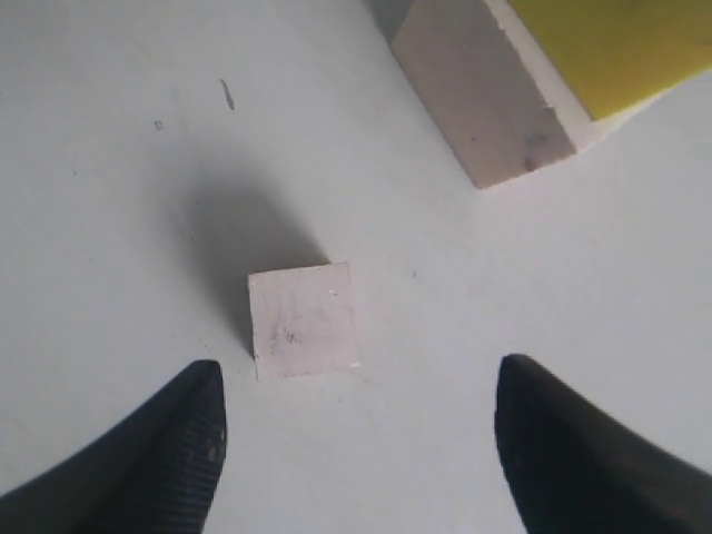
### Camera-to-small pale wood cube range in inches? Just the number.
8.0

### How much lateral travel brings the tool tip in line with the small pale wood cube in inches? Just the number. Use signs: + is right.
-0.8

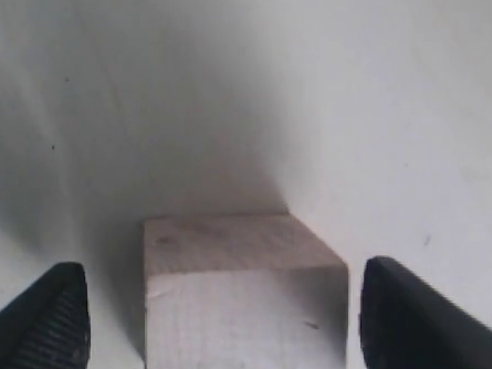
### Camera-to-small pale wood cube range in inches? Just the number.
3.9

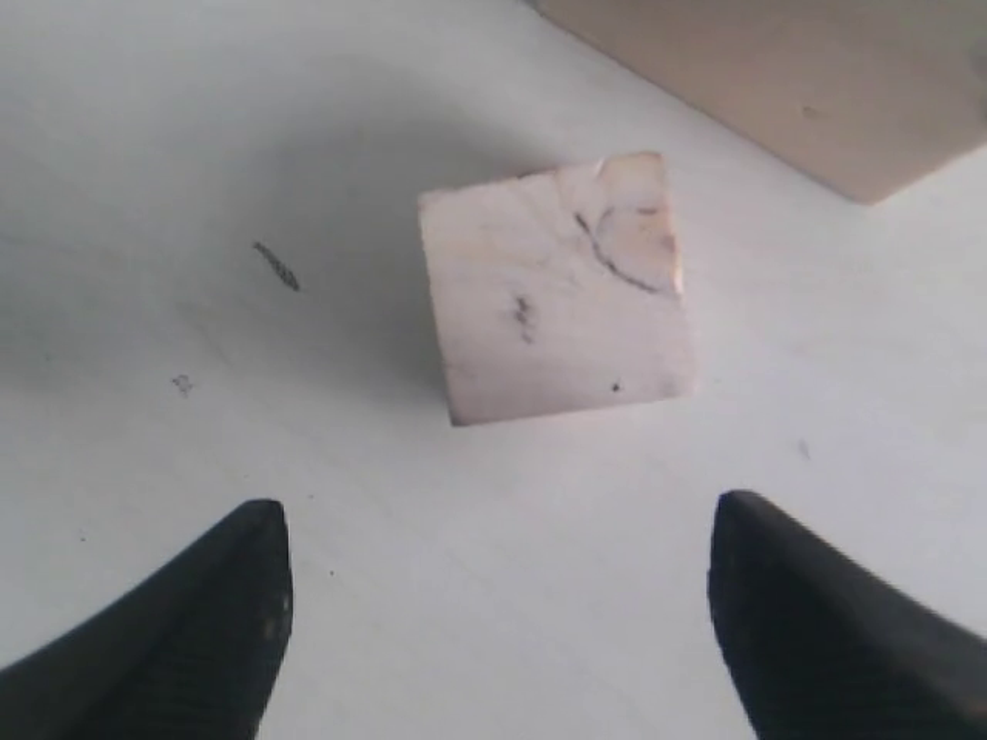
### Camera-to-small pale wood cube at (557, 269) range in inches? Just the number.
4.8

